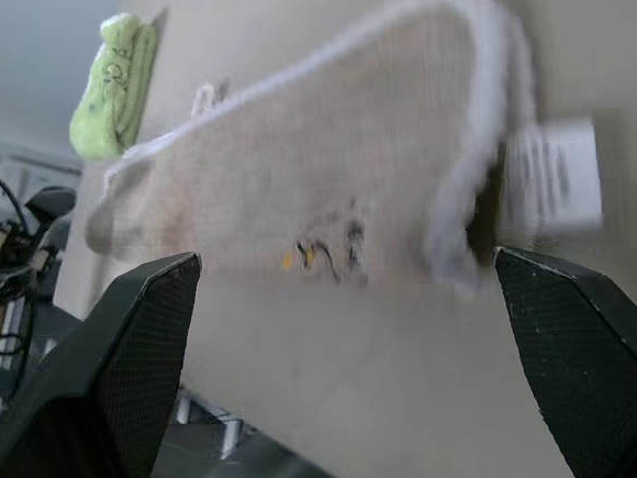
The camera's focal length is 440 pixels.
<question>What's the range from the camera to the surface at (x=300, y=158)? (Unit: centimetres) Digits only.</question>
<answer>21</answer>
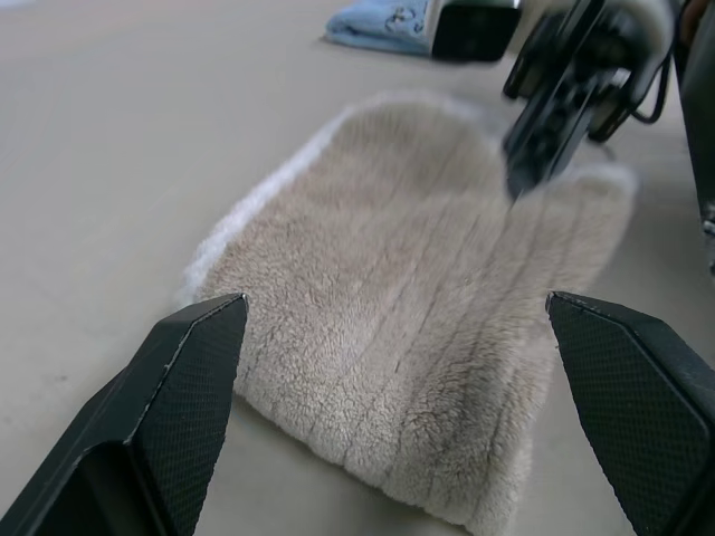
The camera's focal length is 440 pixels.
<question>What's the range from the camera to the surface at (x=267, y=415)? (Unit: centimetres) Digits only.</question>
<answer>13</answer>
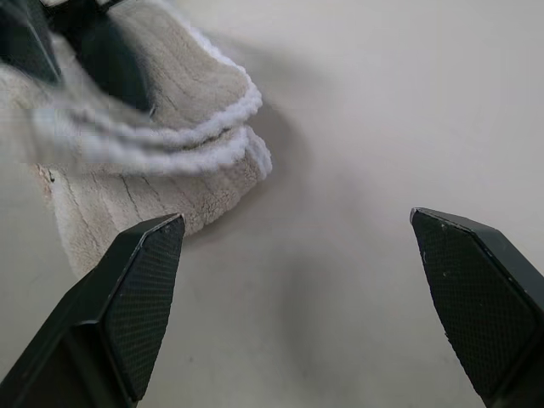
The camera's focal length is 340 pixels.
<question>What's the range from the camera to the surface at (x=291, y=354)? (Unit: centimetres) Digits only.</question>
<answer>14</answer>
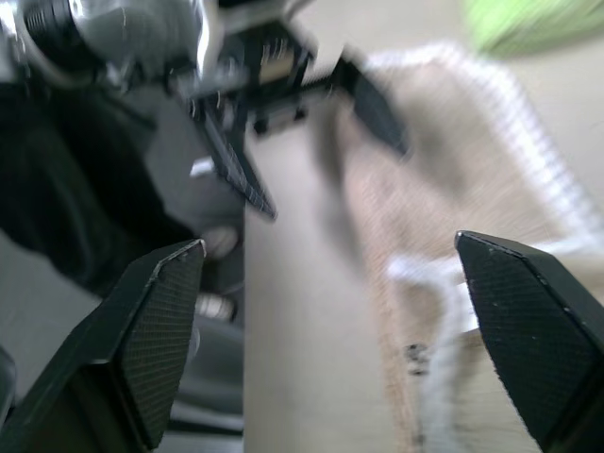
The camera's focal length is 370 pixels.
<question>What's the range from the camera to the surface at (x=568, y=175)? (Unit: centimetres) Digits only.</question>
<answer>20</answer>
